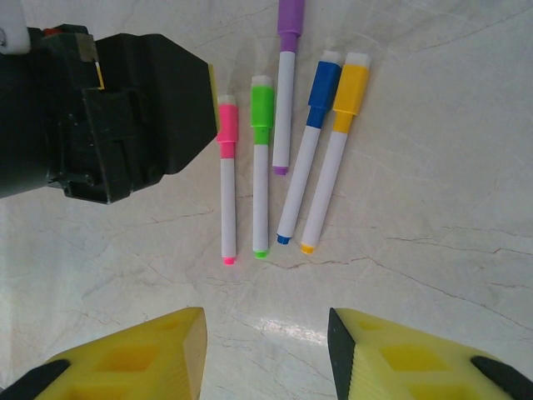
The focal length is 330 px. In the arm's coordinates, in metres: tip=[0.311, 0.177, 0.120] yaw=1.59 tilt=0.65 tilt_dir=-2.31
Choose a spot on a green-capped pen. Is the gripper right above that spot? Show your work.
Green-capped pen: pixel (261, 104)
Where the gripper would land: (359, 255)
Offset right in the picture ≈ -0.054 m
Offset up in the picture ≈ 0.090 m
Picture right, in the arm's axes = (cos(yaw), sin(yaw)) = (cos(1.59), sin(1.59)) = (-0.019, 1.000)
Picture up, in the arm's axes = (-sin(yaw), cos(yaw)) = (-1.000, -0.019)
Move = offset right × picture right + offset up × picture up = -0.054 × (-0.019, 1.000) + 0.090 × (-1.000, -0.019) = (-0.089, -0.056) m
Target = tip + move = (0.311, 0.177) + (-0.089, -0.056) = (0.222, 0.121) m
Length of the move = √((-0.089)² + (-0.056)²) = 0.105 m
Lined up (within 0.02 m)? 0.105 ≥ 0.02, so no
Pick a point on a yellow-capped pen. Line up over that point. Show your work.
Yellow-capped pen: pixel (356, 70)
Where the gripper would land: (359, 255)
Offset right in the picture ≈ 0.003 m
Offset up in the picture ≈ 0.100 m
Picture right, in the arm's axes = (cos(yaw), sin(yaw)) = (cos(1.59), sin(1.59)) = (-0.019, 1.000)
Picture up, in the arm's axes = (-sin(yaw), cos(yaw)) = (-1.000, -0.019)
Move = offset right × picture right + offset up × picture up = 0.003 × (-0.019, 1.000) + 0.100 × (-1.000, -0.019) = (-0.100, 0.001) m
Target = tip + move = (0.311, 0.177) + (-0.100, 0.001) = (0.211, 0.178) m
Length of the move = √((-0.100)² + 0.001²) = 0.100 m
Lined up before moving (within 0.02 m)? 0.100 ≥ 0.02, so no
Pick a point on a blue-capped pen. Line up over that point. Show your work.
Blue-capped pen: pixel (328, 70)
Where the gripper would land: (359, 255)
Offset right in the picture ≈ -0.012 m
Offset up in the picture ≈ 0.102 m
Picture right, in the arm's axes = (cos(yaw), sin(yaw)) = (cos(1.59), sin(1.59)) = (-0.019, 1.000)
Picture up, in the arm's axes = (-sin(yaw), cos(yaw)) = (-1.000, -0.019)
Move = offset right × picture right + offset up × picture up = -0.012 × (-0.019, 1.000) + 0.102 × (-1.000, -0.019) = (-0.102, -0.014) m
Target = tip + move = (0.311, 0.177) + (-0.102, -0.014) = (0.209, 0.163) m
Length of the move = √((-0.102)² + (-0.014)²) = 0.103 m
Lined up before moving (within 0.02 m)? 0.103 ≥ 0.02, so no
